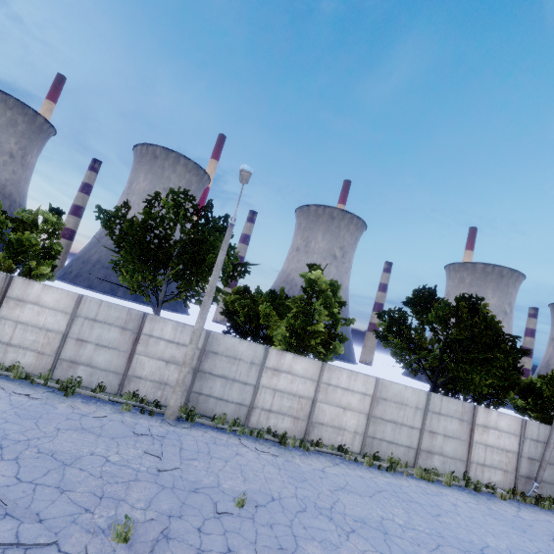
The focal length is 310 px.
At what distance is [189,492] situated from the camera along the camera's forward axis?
836 centimetres

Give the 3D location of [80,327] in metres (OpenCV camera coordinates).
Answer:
(-8.60, 2.27, 13.62)

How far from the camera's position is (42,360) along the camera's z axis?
1323 cm

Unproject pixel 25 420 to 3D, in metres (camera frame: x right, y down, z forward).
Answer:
(-7.66, 4.37, 9.45)

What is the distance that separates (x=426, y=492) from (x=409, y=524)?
12.0ft

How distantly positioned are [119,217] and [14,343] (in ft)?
26.9

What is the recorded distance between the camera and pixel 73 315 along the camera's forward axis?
1355 cm

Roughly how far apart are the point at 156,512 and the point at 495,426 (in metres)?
17.4

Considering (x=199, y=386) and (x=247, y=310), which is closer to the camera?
(x=199, y=386)

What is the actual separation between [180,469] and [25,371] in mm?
8745

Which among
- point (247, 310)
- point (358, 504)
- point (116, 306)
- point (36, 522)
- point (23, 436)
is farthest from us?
point (247, 310)

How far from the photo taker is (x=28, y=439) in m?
8.53

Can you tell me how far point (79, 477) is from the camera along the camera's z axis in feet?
25.1

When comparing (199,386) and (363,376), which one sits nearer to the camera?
(199,386)

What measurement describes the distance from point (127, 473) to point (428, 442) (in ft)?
46.7

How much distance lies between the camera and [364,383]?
1568 centimetres

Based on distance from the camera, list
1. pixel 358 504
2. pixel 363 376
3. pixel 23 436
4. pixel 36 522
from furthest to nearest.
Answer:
pixel 363 376, pixel 358 504, pixel 23 436, pixel 36 522

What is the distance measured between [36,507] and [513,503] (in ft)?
62.5

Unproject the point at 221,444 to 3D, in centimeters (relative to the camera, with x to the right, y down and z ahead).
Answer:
(-211, 634, 1185)

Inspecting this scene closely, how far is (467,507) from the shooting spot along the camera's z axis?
12.9 meters

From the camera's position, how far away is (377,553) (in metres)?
8.20

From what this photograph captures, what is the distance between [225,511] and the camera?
7934 millimetres
